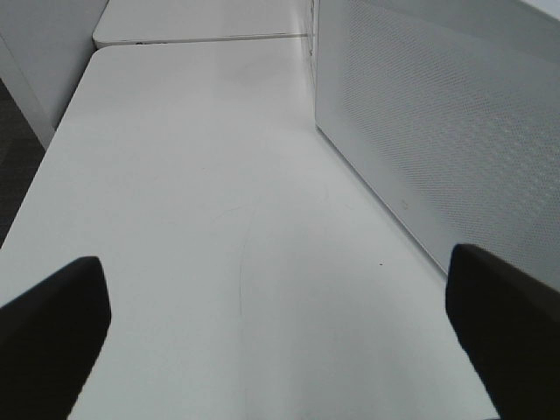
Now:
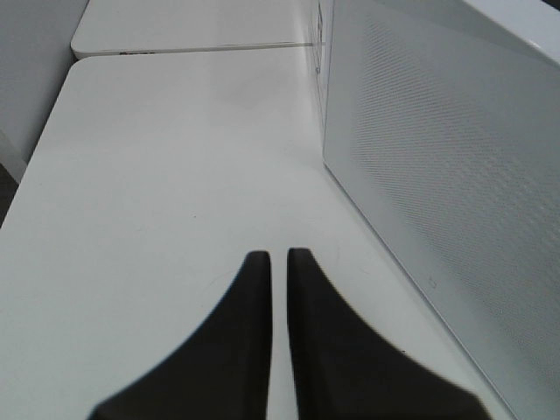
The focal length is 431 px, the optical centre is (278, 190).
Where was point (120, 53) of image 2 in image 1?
[136, 43]
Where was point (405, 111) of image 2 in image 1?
[377, 53]
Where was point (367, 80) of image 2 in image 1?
[347, 35]
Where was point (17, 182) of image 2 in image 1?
[45, 147]
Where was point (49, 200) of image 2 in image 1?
[75, 157]
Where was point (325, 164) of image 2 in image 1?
[316, 125]
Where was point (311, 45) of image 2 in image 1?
[306, 36]
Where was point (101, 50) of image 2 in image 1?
[120, 41]
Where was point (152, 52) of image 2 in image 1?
[165, 42]
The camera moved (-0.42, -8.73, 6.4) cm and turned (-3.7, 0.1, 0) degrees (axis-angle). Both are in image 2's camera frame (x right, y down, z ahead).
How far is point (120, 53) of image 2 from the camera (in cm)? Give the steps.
In image 1: (136, 43)
Lens distortion: small
Corrected for the turn = (136, 43) rotated by (3.7, -0.1, 0) degrees = (132, 11)
Shift in y = 11 - 53 = -42 px
Pixels from centre = 11 - 190 = -179 px
Depth = (focal length * move down - pixels from centre * move ahead) / shift = (431 * (-8.73) - (-179) * 6.4) / (-42) = (-3762.63 - (-1145.6)) / (-42) = -2617.03 / (-42) = 62.3 cm
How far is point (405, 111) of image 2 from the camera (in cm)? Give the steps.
In image 1: (377, 53)
Lens distortion: small
Corrected for the turn = (377, 53) rotated by (3.7, -0.1, 0) degrees = (378, 22)
Shift in y = 22 - 111 = -89 px
Pixels from centre = 22 - 190 = -168 px
Depth = (focal length * move down - pixels from centre * move ahead) / shift = (431 * (-8.73) - (-168) * 6.4) / (-89) = (-3762.63 - (-1075.2)) / (-89) = -2687.43 / (-89) = 30.2 cm
